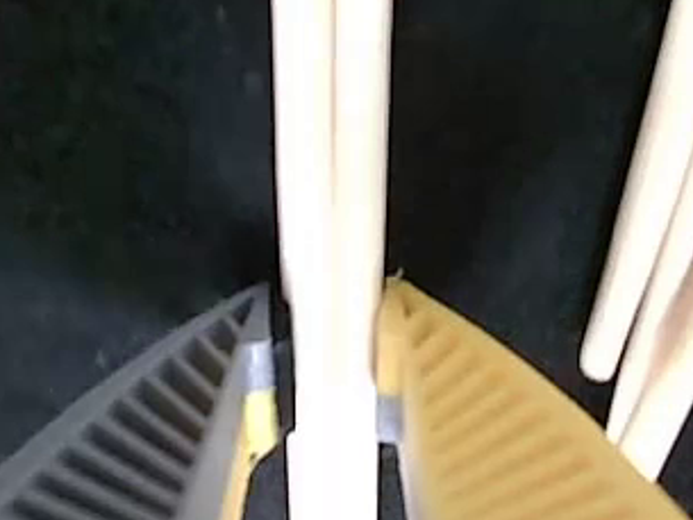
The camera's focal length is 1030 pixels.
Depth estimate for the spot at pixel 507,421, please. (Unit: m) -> The depth is 0.103 m.
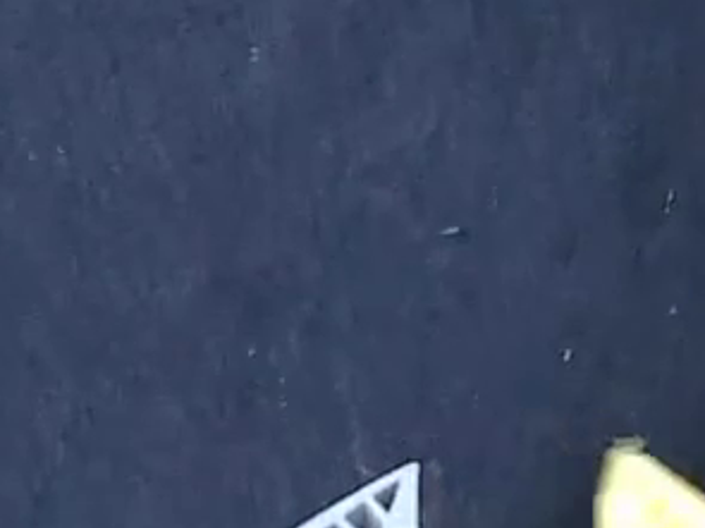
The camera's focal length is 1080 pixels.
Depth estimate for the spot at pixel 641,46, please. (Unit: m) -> The depth is 0.166 m.
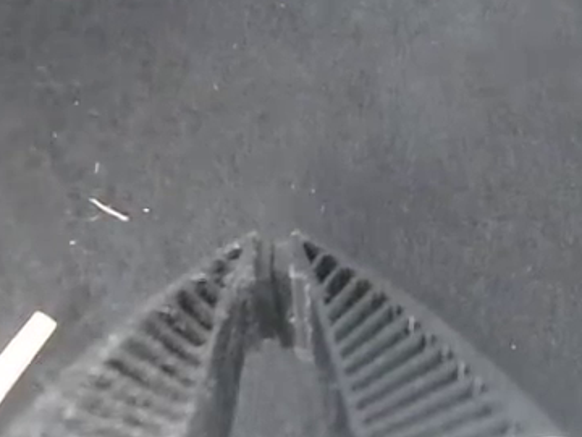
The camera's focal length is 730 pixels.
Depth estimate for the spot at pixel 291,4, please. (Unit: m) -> The depth is 0.155 m.
